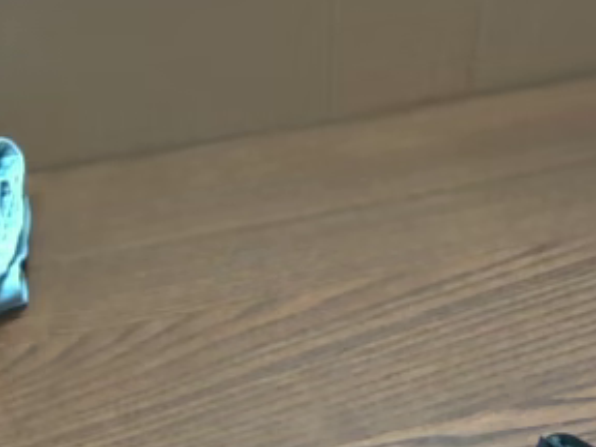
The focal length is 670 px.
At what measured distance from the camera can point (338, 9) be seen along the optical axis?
59.3 centimetres

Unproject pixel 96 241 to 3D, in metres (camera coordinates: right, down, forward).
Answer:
(-0.148, 0.013, 0.478)

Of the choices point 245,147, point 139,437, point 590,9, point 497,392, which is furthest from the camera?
point 590,9

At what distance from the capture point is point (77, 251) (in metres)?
0.468

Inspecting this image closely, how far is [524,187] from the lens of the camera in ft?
1.708

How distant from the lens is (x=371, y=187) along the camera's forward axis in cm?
53.2

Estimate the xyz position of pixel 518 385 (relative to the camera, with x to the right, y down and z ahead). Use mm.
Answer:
(107, 80, 345)

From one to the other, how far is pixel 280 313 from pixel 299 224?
0.103m

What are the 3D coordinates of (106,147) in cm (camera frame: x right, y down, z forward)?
(-17.5, -6.9, 59.8)

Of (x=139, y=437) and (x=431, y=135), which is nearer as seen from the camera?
(x=139, y=437)

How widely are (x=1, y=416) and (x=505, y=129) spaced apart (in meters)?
0.472

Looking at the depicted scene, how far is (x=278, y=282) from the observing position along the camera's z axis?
42.6 cm

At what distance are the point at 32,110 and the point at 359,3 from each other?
299 millimetres

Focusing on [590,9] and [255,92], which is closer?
[255,92]

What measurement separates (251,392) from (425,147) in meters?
0.313

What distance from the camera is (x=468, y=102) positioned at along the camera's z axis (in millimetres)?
671

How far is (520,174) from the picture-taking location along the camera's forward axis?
0.537 metres

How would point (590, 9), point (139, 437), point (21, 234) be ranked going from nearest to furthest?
point (139, 437)
point (21, 234)
point (590, 9)

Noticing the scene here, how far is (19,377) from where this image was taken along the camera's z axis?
35.5 cm

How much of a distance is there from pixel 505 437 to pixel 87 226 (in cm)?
32.4

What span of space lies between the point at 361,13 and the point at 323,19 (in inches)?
1.36

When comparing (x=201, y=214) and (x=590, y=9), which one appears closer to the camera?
(x=201, y=214)

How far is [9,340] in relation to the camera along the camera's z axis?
15.12 inches
